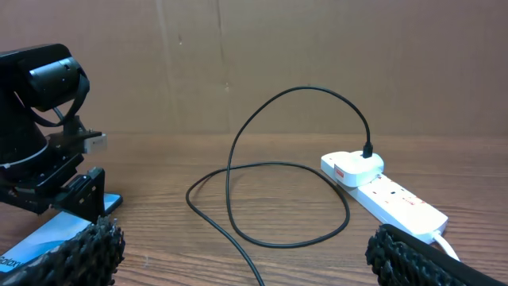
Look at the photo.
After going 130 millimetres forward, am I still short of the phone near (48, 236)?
yes

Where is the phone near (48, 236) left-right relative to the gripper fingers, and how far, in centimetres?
left: 28.3

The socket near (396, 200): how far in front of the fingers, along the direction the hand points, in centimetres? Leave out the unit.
21.0

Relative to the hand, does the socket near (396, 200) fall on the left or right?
right

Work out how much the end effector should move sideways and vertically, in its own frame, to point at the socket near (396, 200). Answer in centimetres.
right: 19.4, then down: 14.3

